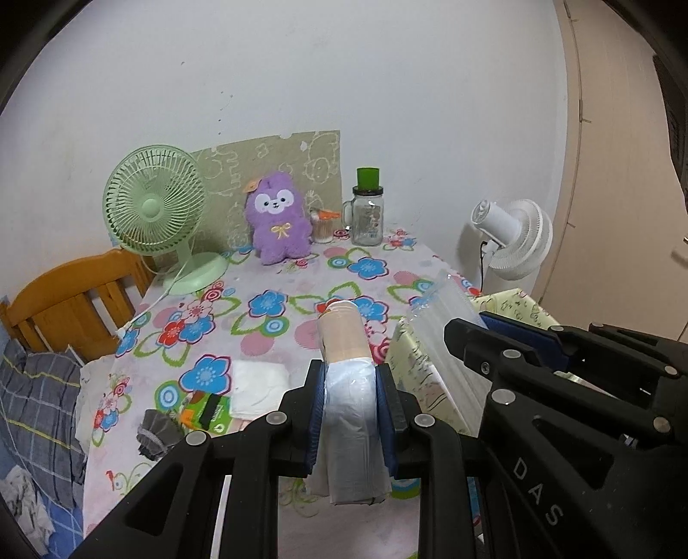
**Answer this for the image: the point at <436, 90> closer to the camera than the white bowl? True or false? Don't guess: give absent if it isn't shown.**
absent

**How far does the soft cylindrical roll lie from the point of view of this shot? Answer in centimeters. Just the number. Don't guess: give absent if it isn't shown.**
12.5

